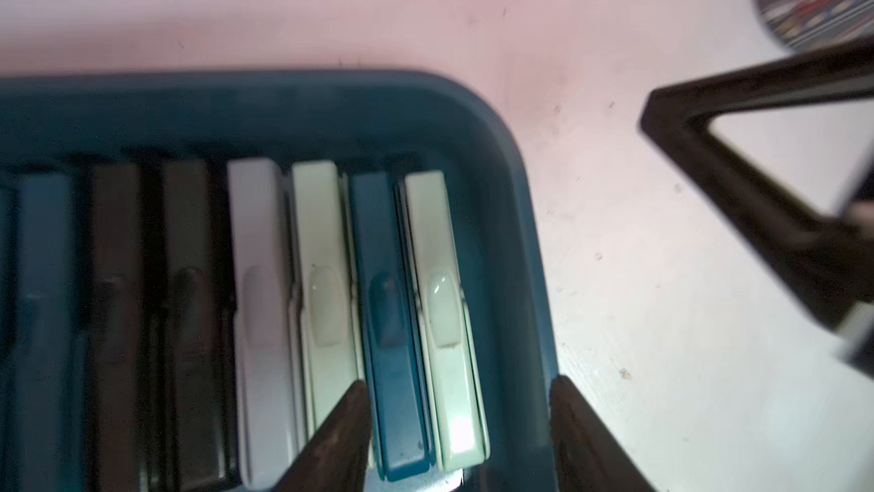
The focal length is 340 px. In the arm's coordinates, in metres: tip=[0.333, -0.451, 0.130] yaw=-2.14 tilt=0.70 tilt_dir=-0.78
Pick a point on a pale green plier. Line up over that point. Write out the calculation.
Pale green plier: at (445, 319)
Going straight down, the gripper lands at: (428, 350)
Gap right in the image ≈ 0.008 m
Gap up in the image ≈ 0.013 m
Image right, in the arm's axes = (cos(yaw), sin(yaw)) = (cos(-2.14), sin(-2.14)) = (-0.539, -0.842)
Image up, in the arm's axes = (-sin(yaw), cos(yaw)) = (0.842, -0.539)
Move = gap right × image right + gap up × image up = 0.008 × (-0.539, -0.842) + 0.013 × (0.842, -0.539) = (0.007, -0.014) m
Goal = tip + move = (0.333, -0.451) + (0.007, -0.014) = (0.340, -0.465) m
Length of the move = √(0.007² + (-0.014)²) = 0.016 m
Already lined up (within 0.02 m)? 0.016 < 0.02, so yes
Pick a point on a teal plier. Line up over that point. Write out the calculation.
Teal plier: at (389, 330)
Going straight down, the gripper lands at: (428, 350)
Gap right in the image ≈ -0.019 m
Gap up in the image ≈ 0.009 m
Image right, in the arm's axes = (cos(yaw), sin(yaw)) = (cos(-2.14), sin(-2.14)) = (-0.539, -0.842)
Image up, in the arm's axes = (-sin(yaw), cos(yaw)) = (0.842, -0.539)
Move = gap right × image right + gap up × image up = -0.019 × (-0.539, -0.842) + 0.009 × (0.842, -0.539) = (0.018, 0.011) m
Goal = tip + move = (0.333, -0.451) + (0.018, 0.011) = (0.351, -0.440) m
Length of the move = √(0.018² + 0.011²) = 0.021 m
Already lined up (within 0.02 m)? 0.021 ≥ 0.02, so no
